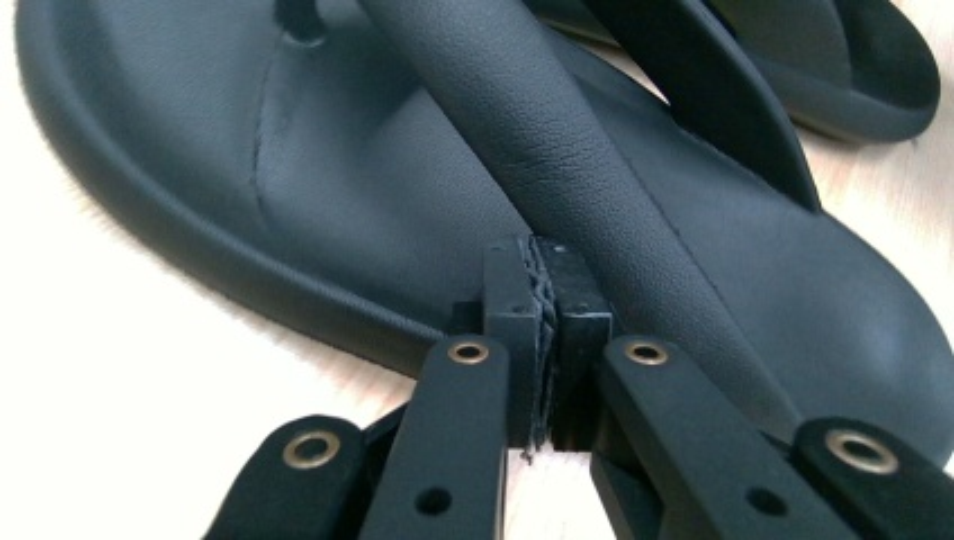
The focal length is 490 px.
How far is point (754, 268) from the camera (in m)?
0.172
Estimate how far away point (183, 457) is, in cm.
10.4
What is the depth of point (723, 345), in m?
0.103
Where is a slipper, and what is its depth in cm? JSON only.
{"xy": [253, 131], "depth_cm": 11.9}
